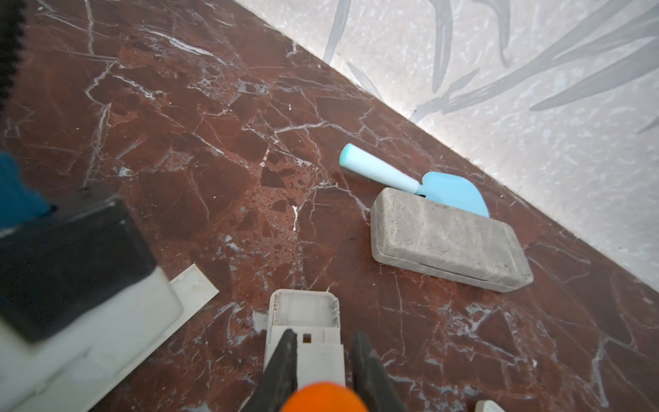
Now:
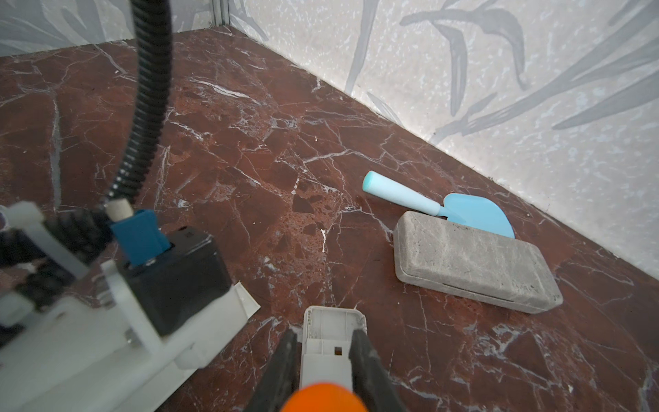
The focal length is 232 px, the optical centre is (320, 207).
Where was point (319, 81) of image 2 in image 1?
[295, 46]
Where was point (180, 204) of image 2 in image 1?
[122, 172]
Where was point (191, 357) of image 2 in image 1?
[88, 367]
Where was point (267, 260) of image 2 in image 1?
[229, 238]
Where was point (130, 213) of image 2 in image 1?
moved
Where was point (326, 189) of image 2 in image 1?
[300, 162]
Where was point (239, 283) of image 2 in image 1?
[193, 265]
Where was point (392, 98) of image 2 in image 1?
[374, 70]
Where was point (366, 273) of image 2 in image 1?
[341, 253]
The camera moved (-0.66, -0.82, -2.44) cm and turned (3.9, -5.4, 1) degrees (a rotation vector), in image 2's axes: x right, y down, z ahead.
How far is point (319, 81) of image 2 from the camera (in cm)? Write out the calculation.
In image 1: (295, 46)
Lens distortion: small, but non-square pixels can throw off triangulation
Estimated depth ≈ 47.4 cm
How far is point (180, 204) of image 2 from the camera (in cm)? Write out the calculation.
In image 1: (122, 172)
Lens distortion: small
With the camera's turn undone = (122, 172) rotated by (-3.9, 5.4, -1) degrees = (158, 193)
Shift in x = 158 − 180 = -22 px
Pixels from centre = 158 − 320 = -162 px
Depth = (focal length × move right − pixels from centre × move ahead) / shift = (232 × (-0.66) − (-162) × (-2.44)) / (-22) = (-153.12 − 395.28) / (-22) = -548.4 / (-22) = 24.9 cm
